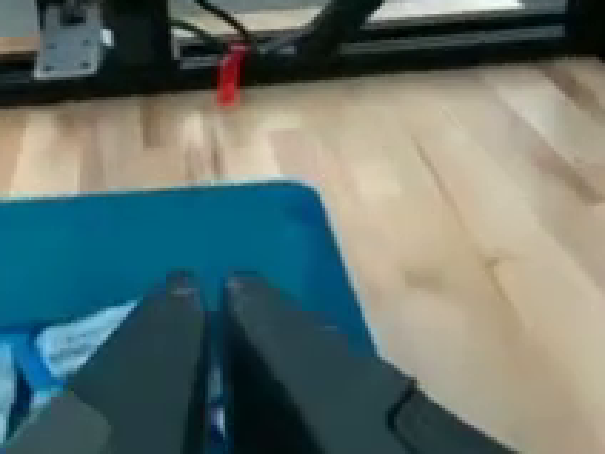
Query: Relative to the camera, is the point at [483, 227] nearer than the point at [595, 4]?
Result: yes
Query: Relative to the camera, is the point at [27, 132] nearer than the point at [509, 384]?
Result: no
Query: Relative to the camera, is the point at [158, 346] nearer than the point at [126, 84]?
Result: yes
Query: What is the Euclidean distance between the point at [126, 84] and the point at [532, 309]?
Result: around 37.1 centimetres
